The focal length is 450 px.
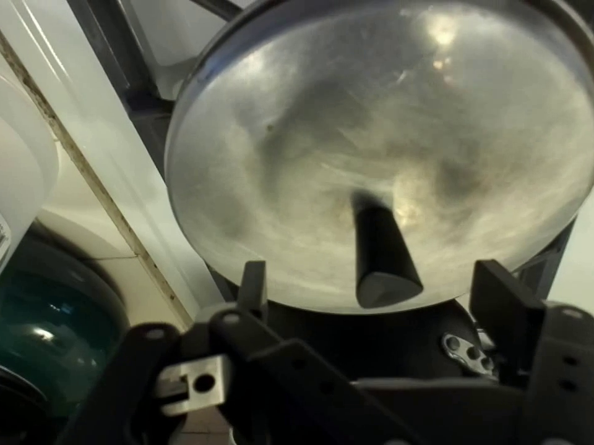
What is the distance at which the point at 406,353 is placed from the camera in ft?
0.860

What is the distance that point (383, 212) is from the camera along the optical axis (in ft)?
0.519

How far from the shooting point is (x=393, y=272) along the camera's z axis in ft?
0.459

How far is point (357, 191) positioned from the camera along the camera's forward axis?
0.156 metres

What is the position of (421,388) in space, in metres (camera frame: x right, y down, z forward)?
(0.026, 0.035, 0.096)

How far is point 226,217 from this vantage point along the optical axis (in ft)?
0.567

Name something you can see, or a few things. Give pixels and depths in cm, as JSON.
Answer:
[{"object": "dull metal lid", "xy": [309, 148], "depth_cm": 14.5}, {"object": "dark knob", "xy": [383, 253], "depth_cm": 14.5}, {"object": "dark green vessel", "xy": [50, 327], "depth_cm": 31.3}]

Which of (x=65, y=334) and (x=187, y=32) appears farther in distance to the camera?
(x=65, y=334)

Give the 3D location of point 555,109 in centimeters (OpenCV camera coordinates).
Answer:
(7.6, -3.3, 13.5)

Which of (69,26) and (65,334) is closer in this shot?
(69,26)

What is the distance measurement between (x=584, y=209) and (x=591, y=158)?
172 millimetres

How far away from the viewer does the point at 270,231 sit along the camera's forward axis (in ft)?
0.573

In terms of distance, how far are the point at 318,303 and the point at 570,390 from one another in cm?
13.7

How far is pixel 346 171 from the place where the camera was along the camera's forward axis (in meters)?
0.151

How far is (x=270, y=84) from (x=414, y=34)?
0.041 meters

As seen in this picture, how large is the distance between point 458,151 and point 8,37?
23.1cm

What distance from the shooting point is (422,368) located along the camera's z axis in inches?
10.07

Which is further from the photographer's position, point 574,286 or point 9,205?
point 574,286
